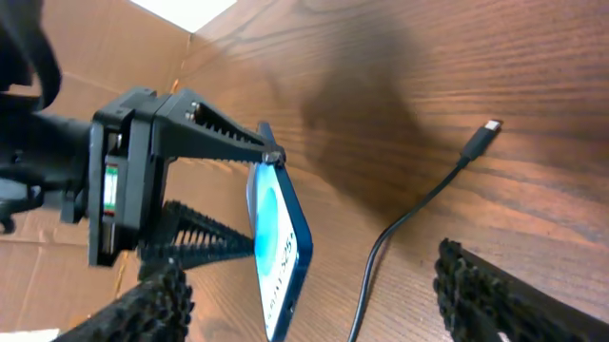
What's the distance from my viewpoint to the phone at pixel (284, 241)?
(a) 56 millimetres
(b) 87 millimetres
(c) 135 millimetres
(c) 135 millimetres

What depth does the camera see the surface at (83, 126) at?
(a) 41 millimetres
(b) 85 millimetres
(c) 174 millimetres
(c) 174 millimetres

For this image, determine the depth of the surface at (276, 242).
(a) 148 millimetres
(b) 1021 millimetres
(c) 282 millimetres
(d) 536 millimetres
(a) 148 millimetres

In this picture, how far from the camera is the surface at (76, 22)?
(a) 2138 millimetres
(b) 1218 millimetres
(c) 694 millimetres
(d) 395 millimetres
(c) 694 millimetres

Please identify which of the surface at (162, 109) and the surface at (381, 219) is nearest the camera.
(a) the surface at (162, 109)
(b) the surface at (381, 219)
(a) the surface at (162, 109)

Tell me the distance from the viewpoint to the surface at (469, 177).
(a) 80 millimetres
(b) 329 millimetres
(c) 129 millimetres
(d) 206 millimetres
(d) 206 millimetres

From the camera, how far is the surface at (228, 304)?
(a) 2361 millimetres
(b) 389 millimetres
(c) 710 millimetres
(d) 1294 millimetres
(b) 389 millimetres

